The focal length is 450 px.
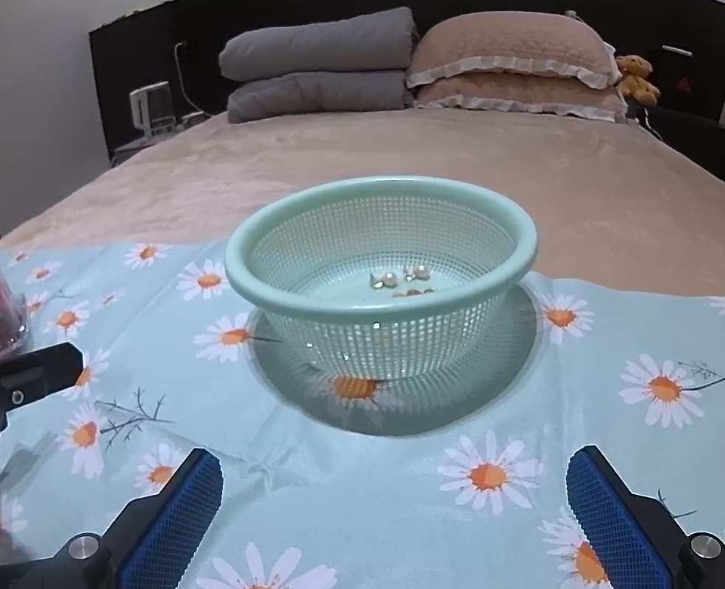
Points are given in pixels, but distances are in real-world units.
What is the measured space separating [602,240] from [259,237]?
1.125 ft

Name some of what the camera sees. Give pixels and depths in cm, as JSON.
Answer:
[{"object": "round mint basket", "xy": [272, 246], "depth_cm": 34.7}]

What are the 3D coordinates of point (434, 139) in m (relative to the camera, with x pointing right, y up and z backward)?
(0.141, 0.315, -0.872)

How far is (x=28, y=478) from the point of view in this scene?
21.2 centimetres

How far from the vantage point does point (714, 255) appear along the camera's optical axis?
0.392m

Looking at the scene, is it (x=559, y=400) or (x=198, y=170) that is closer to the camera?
(x=559, y=400)

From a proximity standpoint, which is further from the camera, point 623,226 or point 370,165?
point 370,165

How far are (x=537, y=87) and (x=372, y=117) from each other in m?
0.530

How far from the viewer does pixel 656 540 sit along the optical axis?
6.4cm

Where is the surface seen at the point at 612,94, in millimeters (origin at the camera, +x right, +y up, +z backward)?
(751, 630, -1136)

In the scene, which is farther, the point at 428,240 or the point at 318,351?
the point at 428,240

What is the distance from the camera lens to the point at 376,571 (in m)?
0.172

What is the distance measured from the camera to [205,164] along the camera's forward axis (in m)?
0.857

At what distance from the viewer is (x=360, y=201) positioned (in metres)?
0.389

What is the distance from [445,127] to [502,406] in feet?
2.890

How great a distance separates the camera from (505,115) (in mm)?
1172

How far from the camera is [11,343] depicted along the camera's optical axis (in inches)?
13.31

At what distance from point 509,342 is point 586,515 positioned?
0.693 feet
